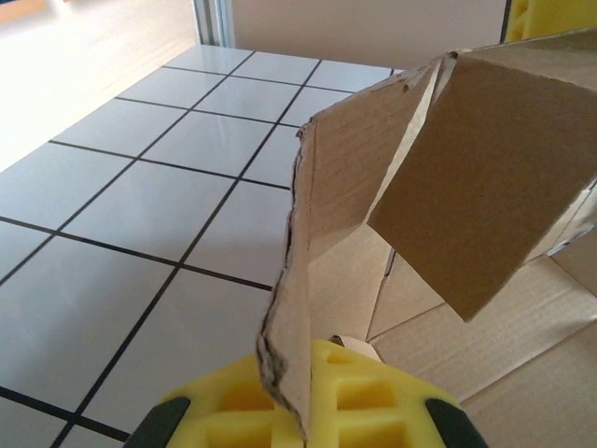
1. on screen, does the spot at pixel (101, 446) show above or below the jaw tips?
below
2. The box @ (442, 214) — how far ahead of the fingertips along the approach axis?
around 3.1cm
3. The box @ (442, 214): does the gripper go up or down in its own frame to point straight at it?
up
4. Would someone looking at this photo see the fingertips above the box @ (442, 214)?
no
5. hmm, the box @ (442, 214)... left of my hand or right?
right
